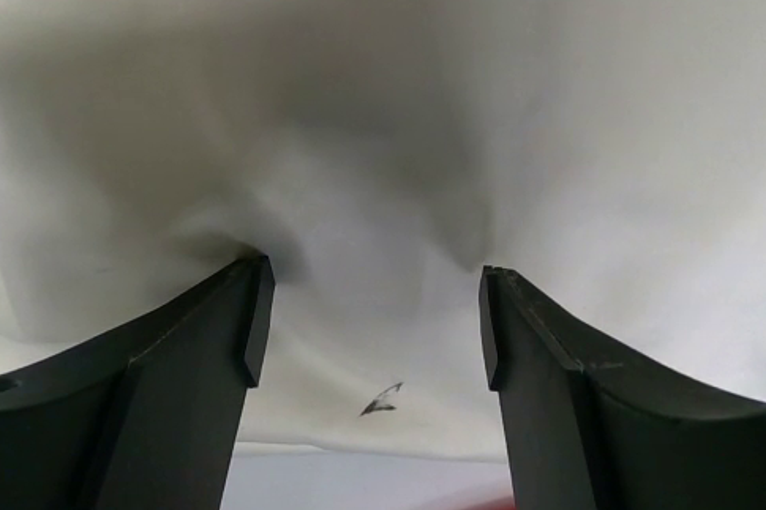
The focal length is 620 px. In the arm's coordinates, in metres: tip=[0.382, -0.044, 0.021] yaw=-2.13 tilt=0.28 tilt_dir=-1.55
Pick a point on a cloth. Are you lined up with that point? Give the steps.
Cloth: at (588, 57)
Where the gripper would land: (368, 270)
Gap right in the image ≈ 0.049 m
Gap up in the image ≈ 0.050 m
Image right, in the arm's axes = (cos(yaw), sin(yaw)) = (cos(-2.13), sin(-2.13)) = (-0.531, -0.848)
Image up, in the arm's axes = (-sin(yaw), cos(yaw)) = (0.848, -0.531)
Move = gap right · image right + gap up · image up = 0.049 · (-0.531, -0.848) + 0.050 · (0.848, -0.531) = (0.016, -0.068) m
Goal = tip + move = (0.382, -0.044) + (0.016, -0.068) = (0.398, -0.112) m
Distance to move = √(0.016² + (-0.068)²) = 0.070 m
Lined up (within 0.02 m)? 0.070 ≥ 0.02, so no
